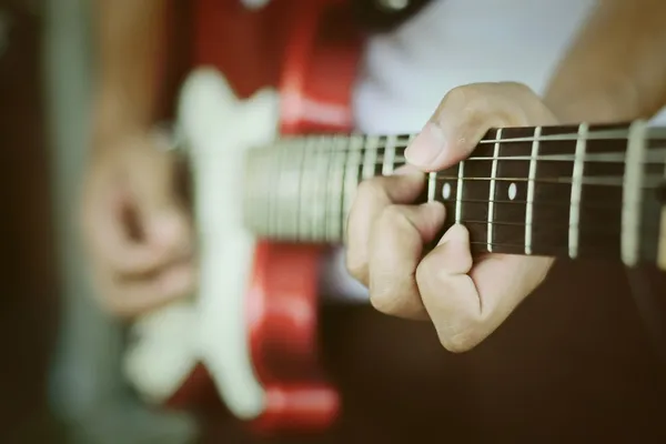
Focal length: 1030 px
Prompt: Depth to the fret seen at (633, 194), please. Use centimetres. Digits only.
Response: 29.5

